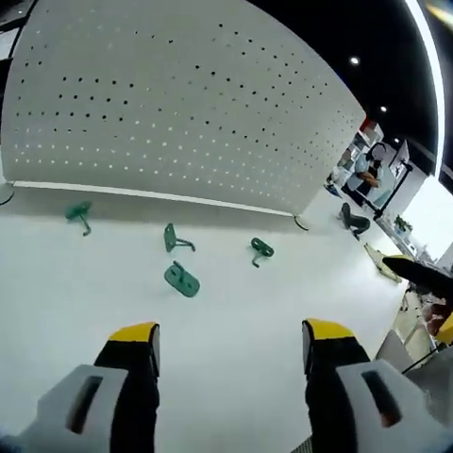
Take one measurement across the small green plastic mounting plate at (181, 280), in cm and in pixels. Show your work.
Physical size: about 4.5 cm
Edges: (168, 268), (196, 293)
Size in pixels = sqrt((196 - 168)^2 + (293 - 268)^2) = 38 px
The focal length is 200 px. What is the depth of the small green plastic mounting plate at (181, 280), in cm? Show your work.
Depth = focal length * physical size / size in pixels = 200 * 4.5 / 38 = 23.7 cm
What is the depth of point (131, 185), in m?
0.300
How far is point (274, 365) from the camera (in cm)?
19.1
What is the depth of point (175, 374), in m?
0.145
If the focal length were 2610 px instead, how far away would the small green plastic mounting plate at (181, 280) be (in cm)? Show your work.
Depth = focal length * physical size / size in pixels = 2610 * 4.5 / 38 = 309.1 cm
